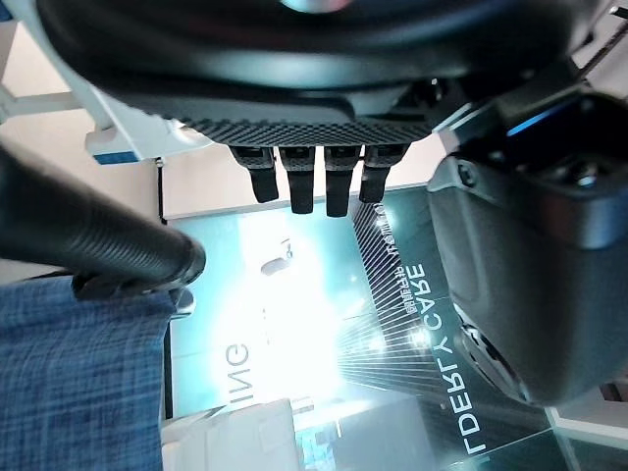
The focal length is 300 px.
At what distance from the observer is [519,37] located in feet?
0.171

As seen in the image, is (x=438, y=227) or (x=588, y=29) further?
(x=438, y=227)

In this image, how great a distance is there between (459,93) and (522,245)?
36 millimetres

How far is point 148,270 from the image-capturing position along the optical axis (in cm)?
16.6

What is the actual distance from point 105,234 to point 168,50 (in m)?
0.110

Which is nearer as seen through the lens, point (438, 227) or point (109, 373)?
point (438, 227)

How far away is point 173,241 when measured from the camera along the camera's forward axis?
0.178 m

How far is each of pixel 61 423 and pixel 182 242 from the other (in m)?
0.126

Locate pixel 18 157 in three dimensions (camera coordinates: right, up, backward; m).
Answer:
(-0.099, 0.029, -0.094)

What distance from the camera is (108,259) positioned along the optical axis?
136 mm

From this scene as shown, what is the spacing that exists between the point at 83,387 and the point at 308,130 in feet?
0.703

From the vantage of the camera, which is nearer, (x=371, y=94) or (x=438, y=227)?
(x=371, y=94)

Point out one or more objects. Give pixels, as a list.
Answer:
- handle (94, 241)

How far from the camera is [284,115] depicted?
0.061 metres

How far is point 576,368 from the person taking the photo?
0.076 m

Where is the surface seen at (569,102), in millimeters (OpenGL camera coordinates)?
(50, 29, -61)

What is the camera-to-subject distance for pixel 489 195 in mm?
70

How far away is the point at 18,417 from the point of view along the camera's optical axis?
172 millimetres
